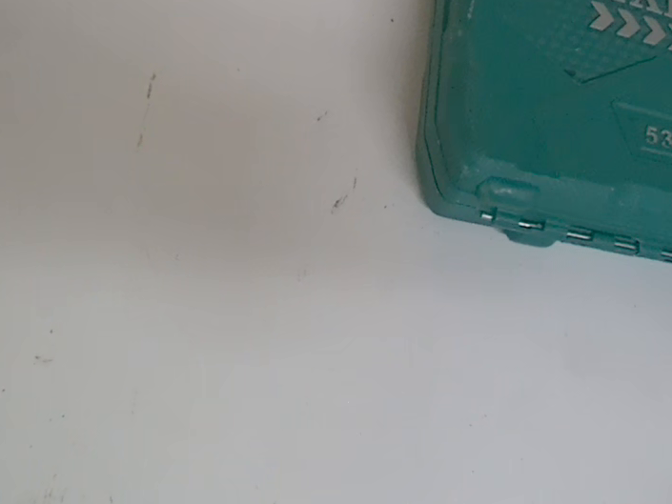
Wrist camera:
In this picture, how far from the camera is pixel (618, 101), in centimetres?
Approximately 28.3 cm

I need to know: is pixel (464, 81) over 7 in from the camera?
Yes

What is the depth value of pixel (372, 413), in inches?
Approximately 11.0 in

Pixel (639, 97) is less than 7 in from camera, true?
No

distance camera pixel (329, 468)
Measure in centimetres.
Approximately 27.1 cm

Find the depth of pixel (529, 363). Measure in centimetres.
Approximately 30.0 cm

